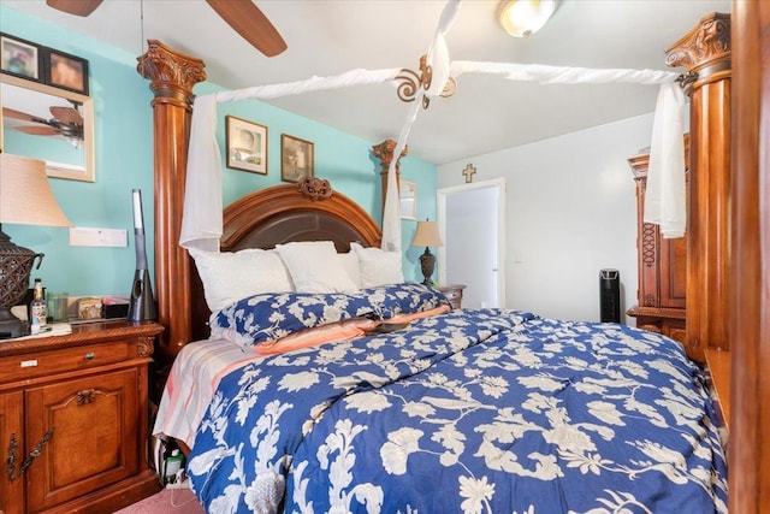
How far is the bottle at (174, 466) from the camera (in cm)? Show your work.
Edges: (176, 447), (172, 484)
True size ≈ 18.3 cm
Size in the image = √((176 - 172)² + (484 - 447)²) = 37 px
Focal length ≈ 340 px
Depth = focal length · true size / size in the image = 340 · 18.3 / 37 = 168.2 cm
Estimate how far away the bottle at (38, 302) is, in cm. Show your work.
Edges: (38, 278), (38, 333)
True size ≈ 24.2 cm
Size in the image = 333 - 278 = 55 px
Depth = focal length · true size / size in the image = 340 · 24.2 / 55 = 149.6 cm
